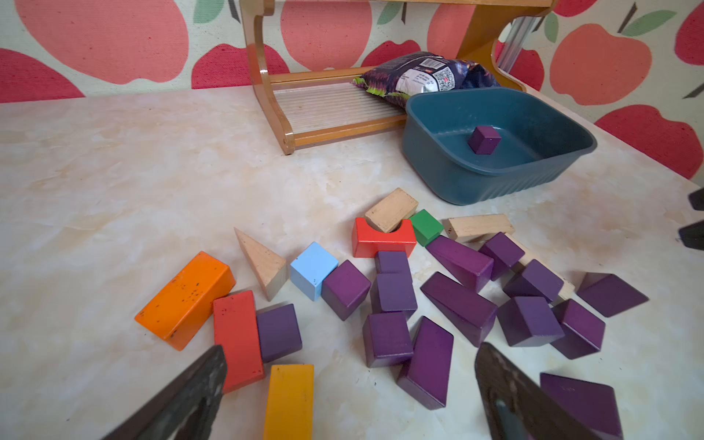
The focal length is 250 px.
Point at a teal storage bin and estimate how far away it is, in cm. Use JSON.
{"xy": [477, 183], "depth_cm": 27.2}
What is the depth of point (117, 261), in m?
0.217
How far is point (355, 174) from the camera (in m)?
0.326
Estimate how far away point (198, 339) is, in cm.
18.8
